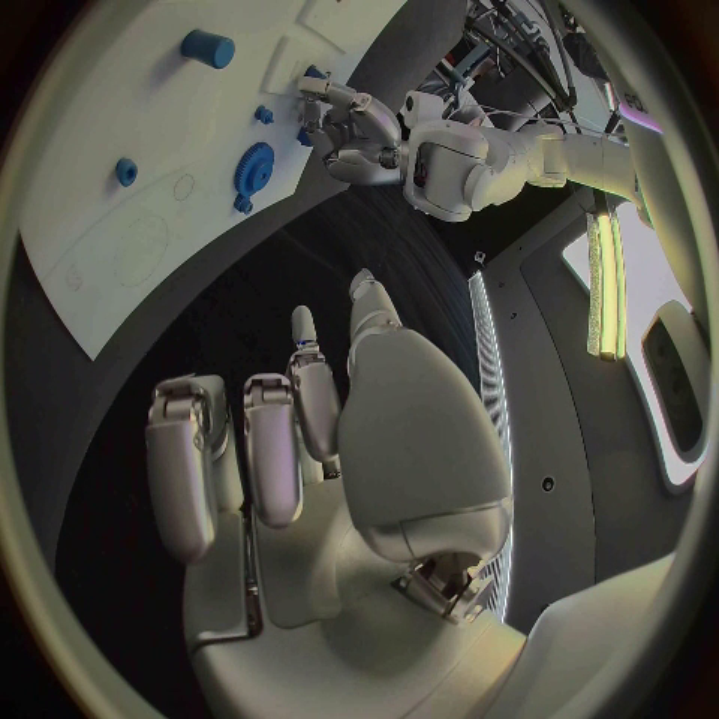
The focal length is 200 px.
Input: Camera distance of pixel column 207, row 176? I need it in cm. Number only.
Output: 13.8
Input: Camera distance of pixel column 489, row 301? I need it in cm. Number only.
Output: 204.4
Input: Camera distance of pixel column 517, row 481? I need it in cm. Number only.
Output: 90.3
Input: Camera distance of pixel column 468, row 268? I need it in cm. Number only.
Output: 260.5
